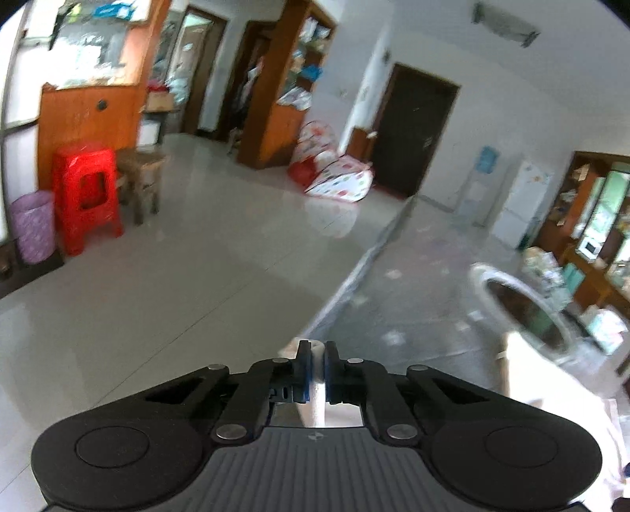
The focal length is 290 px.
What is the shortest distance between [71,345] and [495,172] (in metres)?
4.82

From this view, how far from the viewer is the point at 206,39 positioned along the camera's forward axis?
3158 mm

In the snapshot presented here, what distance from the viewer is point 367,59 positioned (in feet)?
9.47

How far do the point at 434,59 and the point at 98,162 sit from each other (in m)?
4.43

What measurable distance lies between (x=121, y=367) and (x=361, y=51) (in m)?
3.96

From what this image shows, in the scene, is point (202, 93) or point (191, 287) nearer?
point (191, 287)

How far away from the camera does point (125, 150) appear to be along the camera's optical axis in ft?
4.69

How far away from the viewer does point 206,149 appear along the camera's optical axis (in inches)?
136.28

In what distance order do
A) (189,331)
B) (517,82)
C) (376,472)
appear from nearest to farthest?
(376,472), (189,331), (517,82)

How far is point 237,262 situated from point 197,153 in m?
2.42

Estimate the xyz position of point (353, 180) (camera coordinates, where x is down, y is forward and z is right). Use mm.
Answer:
(-976, 2849, 372)

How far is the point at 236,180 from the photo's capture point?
2.70m

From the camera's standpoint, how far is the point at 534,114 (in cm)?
292.2

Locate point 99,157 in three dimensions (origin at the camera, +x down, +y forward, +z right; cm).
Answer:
(-58.6, 105.8, -107.0)

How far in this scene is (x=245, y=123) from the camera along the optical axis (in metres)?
2.96

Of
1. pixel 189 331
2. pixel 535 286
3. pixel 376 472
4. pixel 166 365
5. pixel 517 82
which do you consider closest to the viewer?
pixel 376 472

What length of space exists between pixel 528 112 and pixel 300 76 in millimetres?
3333

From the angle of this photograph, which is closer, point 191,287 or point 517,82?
point 191,287

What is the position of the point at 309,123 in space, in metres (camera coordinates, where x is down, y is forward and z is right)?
(-1.994, 3.456, -0.102)

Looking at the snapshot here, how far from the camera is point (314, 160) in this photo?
322.9 centimetres

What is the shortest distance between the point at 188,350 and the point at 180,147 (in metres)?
3.32

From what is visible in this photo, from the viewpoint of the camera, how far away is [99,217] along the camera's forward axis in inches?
47.47

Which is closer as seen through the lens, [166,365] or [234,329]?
[166,365]
